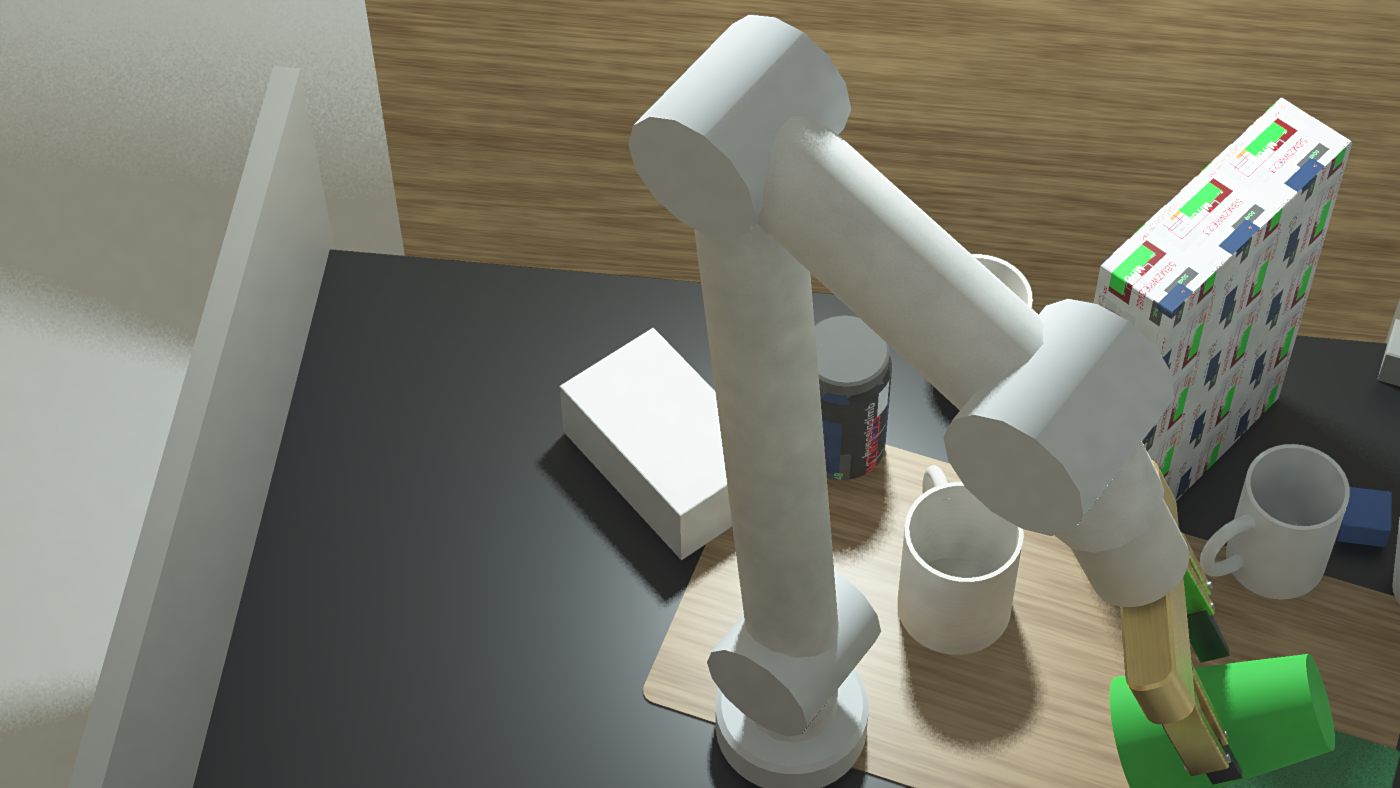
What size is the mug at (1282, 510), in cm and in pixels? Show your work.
Real size ≈ 11.0 cm
Opposite edges: (1251, 590), (1307, 447)
Size in the image = √((1307 - 1251)² + (590 - 447)²) = 154 px
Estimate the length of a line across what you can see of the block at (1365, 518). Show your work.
Real size ≈ 3.9 cm
Opposite edges: (1362, 543), (1369, 489)
Size in the image = √((1369 - 1362)² + (543 - 489)²) = 54 px
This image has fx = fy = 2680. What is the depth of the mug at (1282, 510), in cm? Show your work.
Distance = focal length × real size / size in the image = 2680 × 11.0 / 154 = 191.4 cm
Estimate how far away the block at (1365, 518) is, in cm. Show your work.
Distance = focal length × real size / size in the image = 2680 × 3.9 / 54 = 193.6 cm
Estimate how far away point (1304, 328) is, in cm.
242.9
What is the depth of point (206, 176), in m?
2.93
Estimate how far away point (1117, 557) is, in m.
1.34
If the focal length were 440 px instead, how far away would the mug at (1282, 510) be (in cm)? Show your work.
Distance = focal length × real size / size in the image = 440 × 11.0 / 154 = 31.4 cm
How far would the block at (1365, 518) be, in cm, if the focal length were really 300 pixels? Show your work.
Distance = focal length × real size / size in the image = 300 × 3.9 / 54 = 21.7 cm
